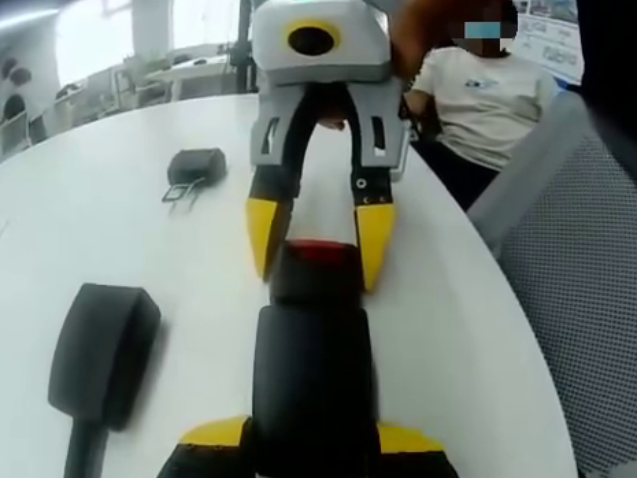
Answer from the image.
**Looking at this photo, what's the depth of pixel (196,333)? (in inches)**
5.9

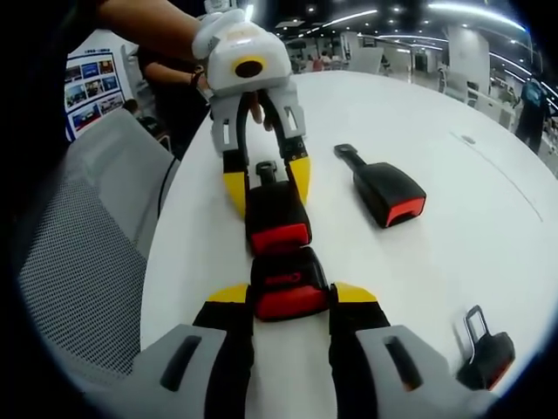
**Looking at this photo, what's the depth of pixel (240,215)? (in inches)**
8.0

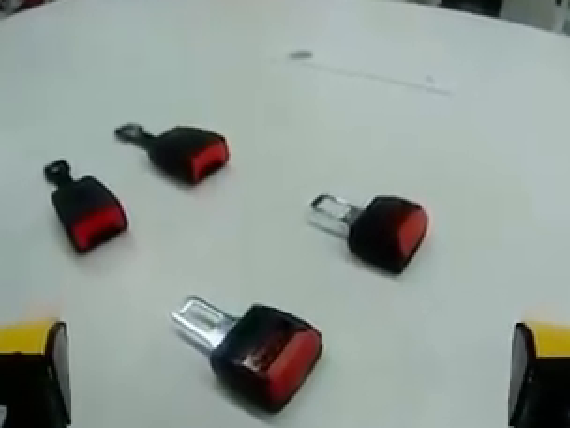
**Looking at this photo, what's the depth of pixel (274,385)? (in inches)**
7.5

